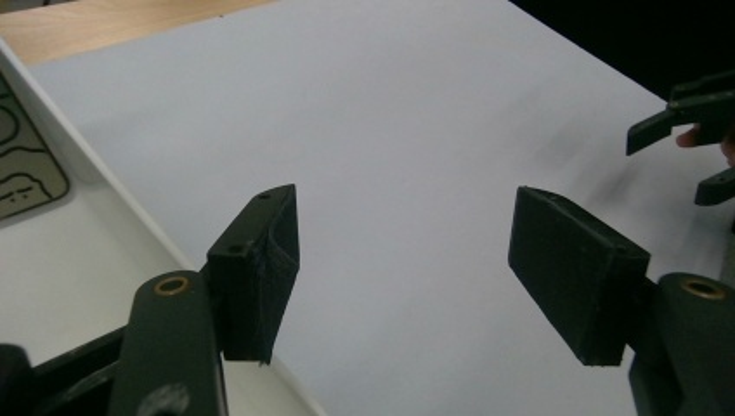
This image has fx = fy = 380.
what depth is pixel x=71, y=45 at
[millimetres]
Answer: The camera is 330 mm from pixel x=71, y=45.
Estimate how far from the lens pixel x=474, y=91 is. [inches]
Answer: Depth: 15.8 in.
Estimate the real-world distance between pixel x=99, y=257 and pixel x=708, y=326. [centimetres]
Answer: My estimate is 25.7 cm.
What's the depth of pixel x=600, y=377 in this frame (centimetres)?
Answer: Roughly 24.9 cm from the viewpoint.
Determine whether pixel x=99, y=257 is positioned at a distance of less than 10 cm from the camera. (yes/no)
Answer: No.
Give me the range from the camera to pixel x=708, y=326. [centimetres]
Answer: I'd estimate 5.7 cm.
